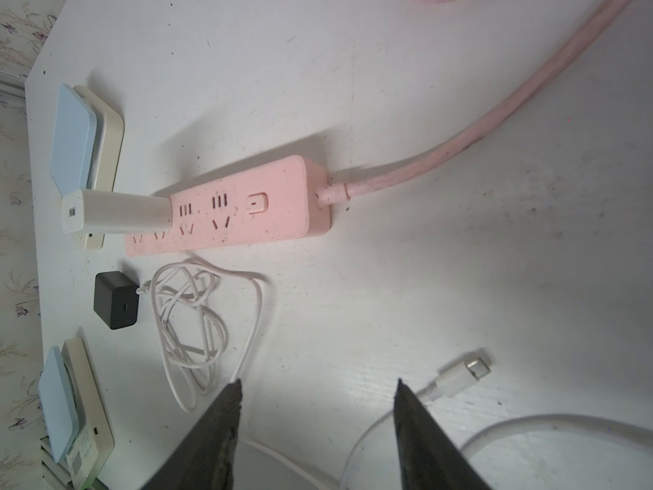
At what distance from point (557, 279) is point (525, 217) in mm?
27

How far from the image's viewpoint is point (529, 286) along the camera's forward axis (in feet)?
0.41

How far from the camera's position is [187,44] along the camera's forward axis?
249 millimetres

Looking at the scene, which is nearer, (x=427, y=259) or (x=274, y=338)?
(x=427, y=259)

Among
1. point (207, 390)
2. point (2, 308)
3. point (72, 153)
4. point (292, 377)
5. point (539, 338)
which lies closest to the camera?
point (539, 338)

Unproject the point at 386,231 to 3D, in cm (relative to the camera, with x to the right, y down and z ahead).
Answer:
(3.3, -0.7, 15.6)

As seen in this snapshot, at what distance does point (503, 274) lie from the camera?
129 millimetres

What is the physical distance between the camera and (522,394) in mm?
127

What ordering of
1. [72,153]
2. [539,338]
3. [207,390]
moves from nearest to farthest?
[539,338] → [207,390] → [72,153]

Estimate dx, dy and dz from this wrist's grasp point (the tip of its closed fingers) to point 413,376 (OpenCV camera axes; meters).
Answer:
(0.050, 0.016, 0.056)

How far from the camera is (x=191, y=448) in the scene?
0.07 meters

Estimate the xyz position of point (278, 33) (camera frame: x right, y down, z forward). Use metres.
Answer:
(-0.035, -0.140, 0.192)

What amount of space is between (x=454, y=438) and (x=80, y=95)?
501 millimetres

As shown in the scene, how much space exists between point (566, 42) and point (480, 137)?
43 mm

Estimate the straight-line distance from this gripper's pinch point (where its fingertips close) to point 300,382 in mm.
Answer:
104

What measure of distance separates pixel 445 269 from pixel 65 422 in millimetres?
526

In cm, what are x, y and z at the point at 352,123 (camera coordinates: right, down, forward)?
(1.5, -6.8, 16.5)

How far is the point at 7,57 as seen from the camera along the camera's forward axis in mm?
528

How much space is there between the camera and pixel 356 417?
0.17m

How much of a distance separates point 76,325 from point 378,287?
1.735ft

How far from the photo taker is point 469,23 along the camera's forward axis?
133 millimetres

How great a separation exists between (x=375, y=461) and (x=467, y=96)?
0.625 feet

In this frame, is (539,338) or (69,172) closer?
(539,338)

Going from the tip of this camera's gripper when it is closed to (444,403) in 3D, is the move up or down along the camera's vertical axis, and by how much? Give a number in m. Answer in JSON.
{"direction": "down", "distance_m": 0.025}

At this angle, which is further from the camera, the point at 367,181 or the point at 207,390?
the point at 207,390

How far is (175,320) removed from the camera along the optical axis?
0.27 meters

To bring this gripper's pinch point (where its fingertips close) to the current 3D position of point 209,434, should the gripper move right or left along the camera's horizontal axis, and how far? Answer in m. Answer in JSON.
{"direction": "left", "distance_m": 0.026}
